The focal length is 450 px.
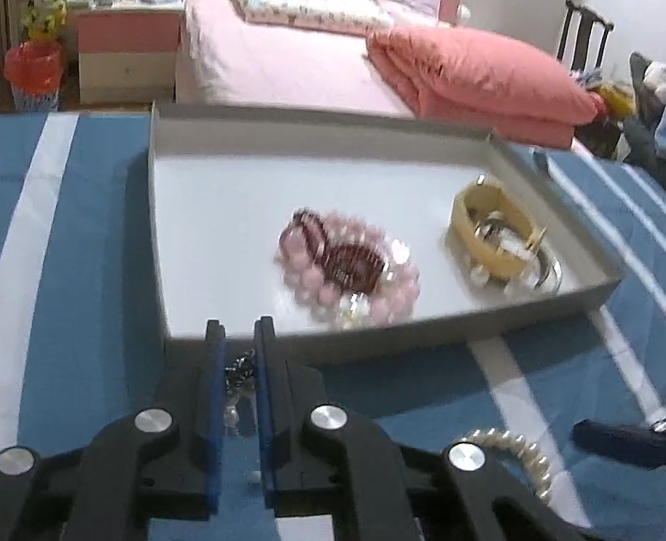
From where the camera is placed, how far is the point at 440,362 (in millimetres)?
239

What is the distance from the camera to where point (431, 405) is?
0.217 m

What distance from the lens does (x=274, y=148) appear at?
33.3cm

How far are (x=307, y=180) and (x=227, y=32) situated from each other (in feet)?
4.403

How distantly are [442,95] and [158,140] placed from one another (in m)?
1.062

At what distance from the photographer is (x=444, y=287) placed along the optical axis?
282 mm

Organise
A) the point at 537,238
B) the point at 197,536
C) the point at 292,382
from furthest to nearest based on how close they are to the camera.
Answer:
the point at 537,238, the point at 197,536, the point at 292,382

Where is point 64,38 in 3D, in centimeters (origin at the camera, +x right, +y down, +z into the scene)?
(-112.1, -99.5, 147.9)

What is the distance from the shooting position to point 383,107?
4.010 ft

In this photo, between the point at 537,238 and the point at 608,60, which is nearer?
the point at 537,238

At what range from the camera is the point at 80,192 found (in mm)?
252

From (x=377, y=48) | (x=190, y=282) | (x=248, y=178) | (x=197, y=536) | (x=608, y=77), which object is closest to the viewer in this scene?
(x=197, y=536)

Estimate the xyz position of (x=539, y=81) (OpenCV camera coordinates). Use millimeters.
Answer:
(679, -560, 1215)

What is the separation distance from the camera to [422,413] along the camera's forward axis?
0.698ft

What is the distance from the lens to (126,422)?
73 mm

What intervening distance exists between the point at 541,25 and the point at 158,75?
2.486 metres

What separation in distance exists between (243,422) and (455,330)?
0.117 metres

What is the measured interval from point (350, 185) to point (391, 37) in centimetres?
124.9

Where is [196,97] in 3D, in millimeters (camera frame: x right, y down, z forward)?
(-396, -516, 1217)

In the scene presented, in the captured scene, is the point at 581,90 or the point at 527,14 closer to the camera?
the point at 581,90

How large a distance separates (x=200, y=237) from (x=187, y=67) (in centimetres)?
136.6

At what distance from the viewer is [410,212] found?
12.98 inches

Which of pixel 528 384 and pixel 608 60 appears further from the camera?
pixel 608 60
